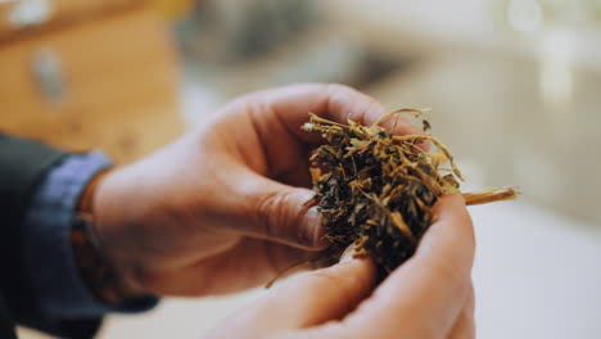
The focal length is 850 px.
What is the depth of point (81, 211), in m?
0.570
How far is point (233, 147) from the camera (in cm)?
51.3
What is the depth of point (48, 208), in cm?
56.0
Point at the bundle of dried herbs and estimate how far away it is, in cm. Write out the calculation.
Position in the image: (383, 186)
Endpoints: (311, 168), (514, 197)
Size in the image = sqrt((514 - 311)^2 + (197 - 168)^2) = 205 px
Real size ≈ 10.0 cm
Depth = focal length * real size / size in the image = 850 * 10.0 / 205 = 41.5 cm
